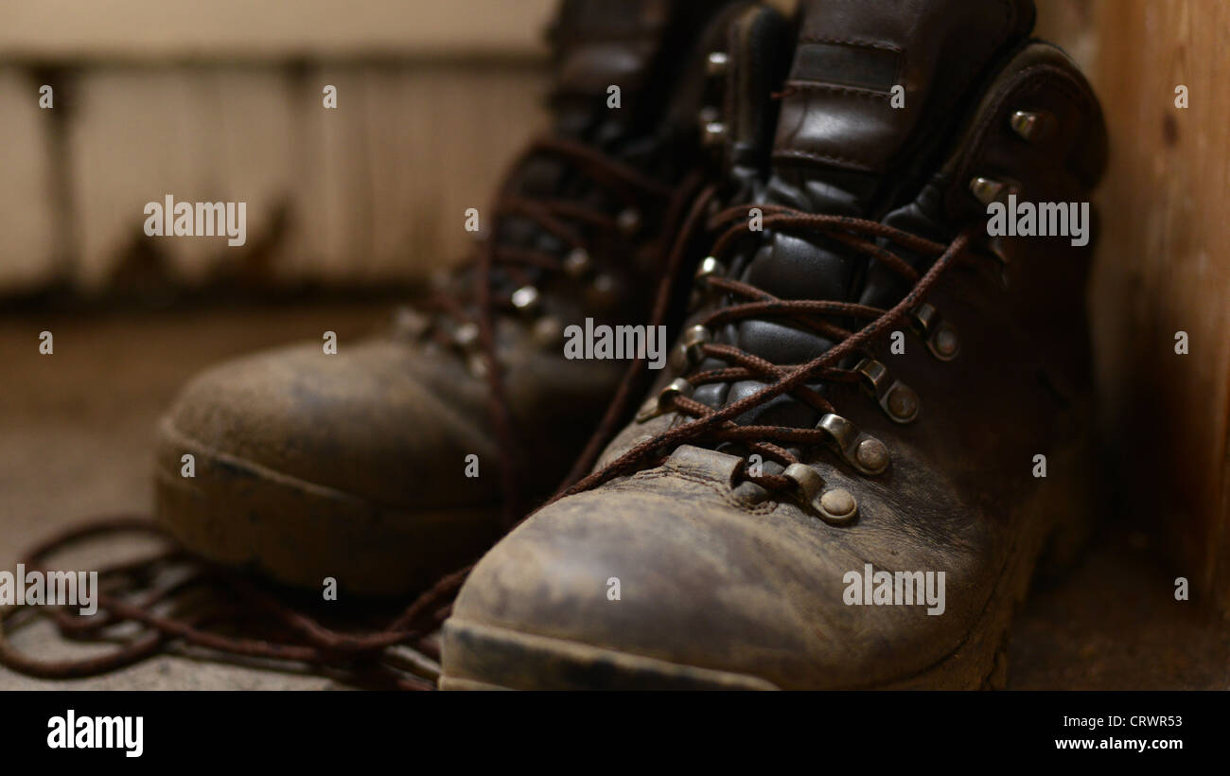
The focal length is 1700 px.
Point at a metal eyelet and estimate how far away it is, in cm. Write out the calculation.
Pixel: (820, 497)
Endpoints: (786, 467), (852, 520)
Size in pixels = √((852 - 786)² + (520 - 467)²) = 85 px
Physical size ≈ 1.9 cm
Distance from the camera = focal length × physical size / size in pixels = 1700 × 1.9 / 85 = 38.0 cm
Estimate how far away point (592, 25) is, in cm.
53.6
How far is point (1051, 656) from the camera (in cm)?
44.7
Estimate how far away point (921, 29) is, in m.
0.410
